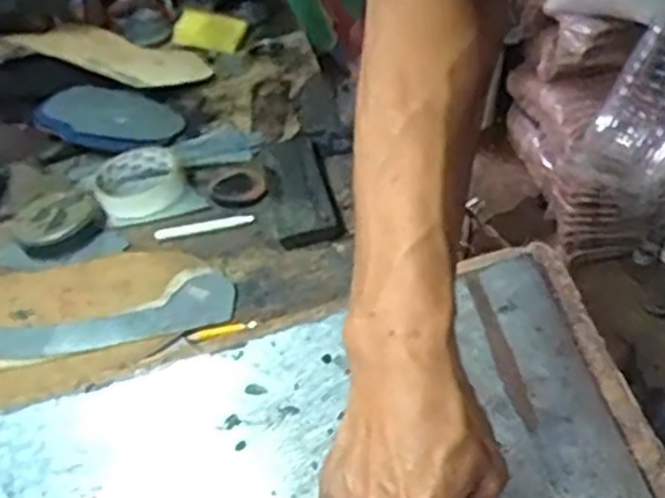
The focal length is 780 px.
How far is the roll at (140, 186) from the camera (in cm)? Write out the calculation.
Edge pixels: (100, 205), (181, 164)
Physical size ≈ 9.2 cm
Apparent size = √((181 − 100)² + (205 − 164)²) = 91 px
Distance from the camera = focal length × physical size ÷ apparent size = 780 × 9.2 ÷ 91 = 78.9 cm
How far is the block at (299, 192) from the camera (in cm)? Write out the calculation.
Edge pixels: (283, 141), (314, 245)
Physical size ≈ 10.2 cm
Apparent size = √((314 − 283)² + (245 − 141)²) = 109 px
Distance from the camera = focal length × physical size ÷ apparent size = 780 × 10.2 ÷ 109 = 73.0 cm
